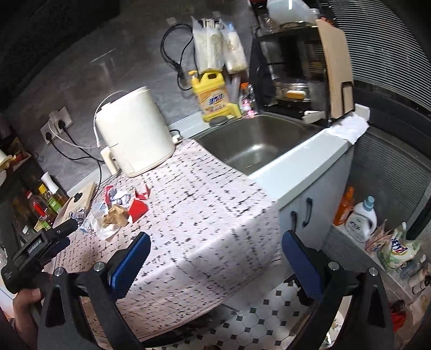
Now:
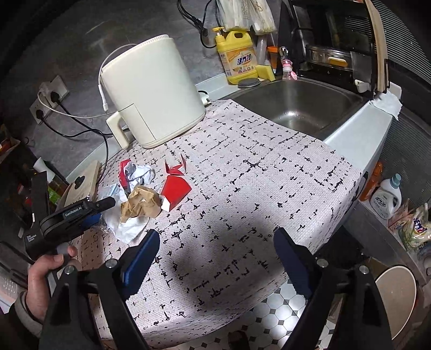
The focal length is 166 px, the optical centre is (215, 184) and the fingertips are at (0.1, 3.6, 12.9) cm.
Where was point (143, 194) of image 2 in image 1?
[117, 210]
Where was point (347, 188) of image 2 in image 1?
[253, 214]
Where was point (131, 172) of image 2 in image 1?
[113, 195]
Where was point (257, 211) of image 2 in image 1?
[180, 227]
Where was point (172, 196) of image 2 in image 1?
[135, 213]
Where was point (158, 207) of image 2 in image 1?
[125, 219]
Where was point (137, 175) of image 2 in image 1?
[117, 197]
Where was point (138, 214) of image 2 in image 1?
[112, 222]
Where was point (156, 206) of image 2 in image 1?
[123, 219]
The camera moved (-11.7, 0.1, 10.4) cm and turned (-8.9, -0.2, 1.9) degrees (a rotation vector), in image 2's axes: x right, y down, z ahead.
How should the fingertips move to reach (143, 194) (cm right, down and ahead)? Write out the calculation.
In image 1: (117, 210)
Lens distortion: too large to triangulate
Depth by eye ≈ 24.2 cm
Right of the camera ≈ -11.3 cm
Down from the camera ≈ 1.6 cm
Offset = (right, down, depth) − fingertips = (-11.3, 1.6, 24.2) − (0.1, 3.6, 12.9) = (-11.4, -2.0, 11.3) cm
Would closing now pinch that exact spot? no
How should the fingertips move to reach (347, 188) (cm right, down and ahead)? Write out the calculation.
In image 1: (253, 214)
Lens distortion: too large to triangulate
Depth by eye ≈ 17.6 cm
Right of the camera ≈ 18.3 cm
Down from the camera ≈ 0.5 cm
Offset = (right, down, depth) − fingertips = (18.3, 0.5, 17.6) − (0.1, 3.6, 12.9) = (18.2, -3.1, 4.7) cm
Would closing now pinch that exact spot? no
